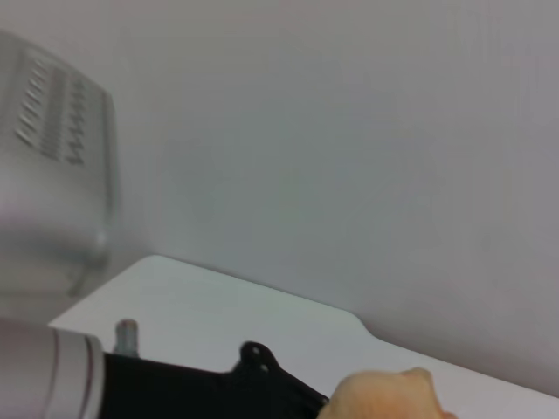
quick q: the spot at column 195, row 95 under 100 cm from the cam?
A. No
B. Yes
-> B.
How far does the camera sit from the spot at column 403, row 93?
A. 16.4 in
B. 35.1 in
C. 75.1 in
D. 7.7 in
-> A.
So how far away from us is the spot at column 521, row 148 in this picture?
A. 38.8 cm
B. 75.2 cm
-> A.
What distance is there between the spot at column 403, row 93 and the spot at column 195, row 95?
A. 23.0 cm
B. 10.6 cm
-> A.
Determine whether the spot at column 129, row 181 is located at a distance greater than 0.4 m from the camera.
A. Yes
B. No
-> A.
